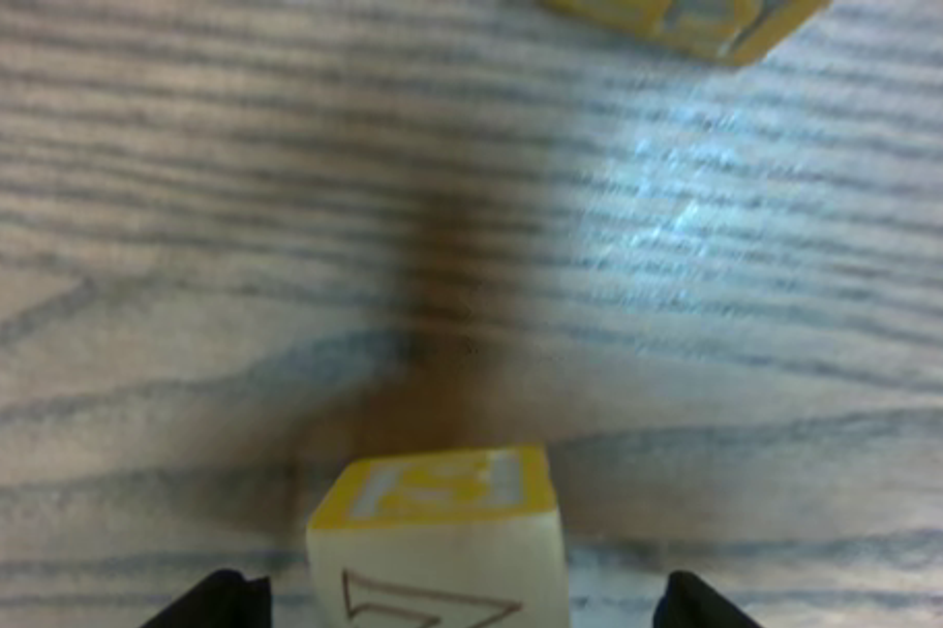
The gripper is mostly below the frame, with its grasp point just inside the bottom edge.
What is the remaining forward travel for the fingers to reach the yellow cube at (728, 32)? approx. 1 inch
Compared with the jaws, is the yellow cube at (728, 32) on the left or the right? right
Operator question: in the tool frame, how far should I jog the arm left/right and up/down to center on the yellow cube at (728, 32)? right: 1.5 inches, up: 2.9 inches
